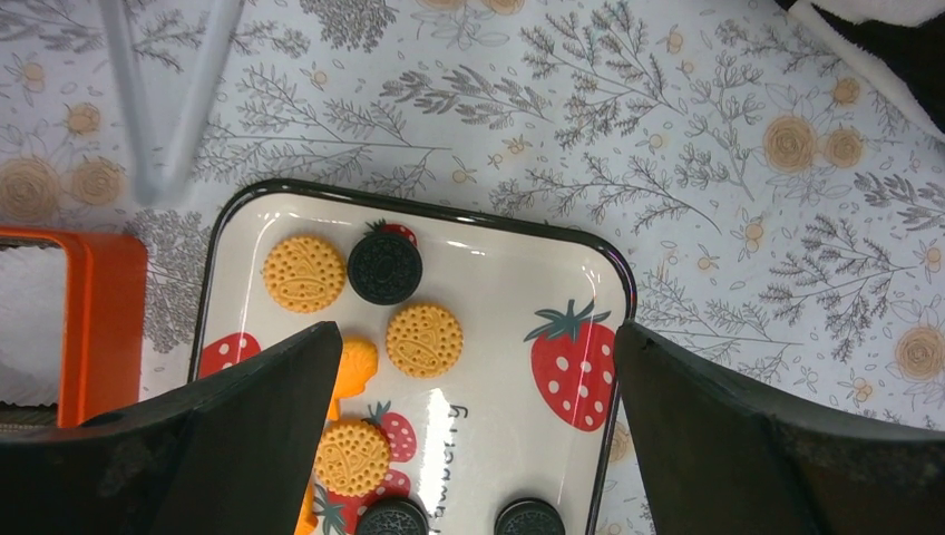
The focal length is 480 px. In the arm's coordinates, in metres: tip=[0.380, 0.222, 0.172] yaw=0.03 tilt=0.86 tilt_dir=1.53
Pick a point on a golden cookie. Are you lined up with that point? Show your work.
Golden cookie: at (425, 331)
Spot straight below the gripper: (456, 297)
Offset right in the image ~ -0.020 m
Offset up in the image ~ -0.020 m
Image right, in the arm's axes = (cos(yaw), sin(yaw)) = (cos(0.03), sin(0.03)) = (1.000, 0.030)
Image up, in the arm's axes = (-sin(yaw), cos(yaw)) = (-0.030, 1.000)
Move = offset right * image right + offset up * image up = -0.020 * (1.000, 0.030) + (-0.020) * (-0.030, 1.000) = (-0.019, -0.021) m
Target = tip + move = (0.380, 0.222) + (-0.019, -0.021) = (0.361, 0.201) m
Distance to move = sqrt((-0.019)**2 + (-0.021)**2) = 0.028 m
Lined up (within 0.02 m)? 0.028 >= 0.02, so no
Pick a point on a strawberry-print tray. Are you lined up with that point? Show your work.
Strawberry-print tray: at (500, 426)
Spot straight below the gripper: (456, 297)
Offset right in the image ~ 0.029 m
Offset up in the image ~ -0.086 m
Image right, in the arm's axes = (cos(yaw), sin(yaw)) = (cos(0.03), sin(0.03)) = (1.000, 0.030)
Image up, in the arm's axes = (-sin(yaw), cos(yaw)) = (-0.030, 1.000)
Move = offset right * image right + offset up * image up = 0.029 * (1.000, 0.030) + (-0.086) * (-0.030, 1.000) = (0.032, -0.085) m
Target = tip + move = (0.380, 0.222) + (0.032, -0.085) = (0.412, 0.137) m
Distance to move = sqrt(0.032**2 + (-0.085)**2) = 0.091 m
Lined up (within 0.02 m)? 0.091 >= 0.02, so no
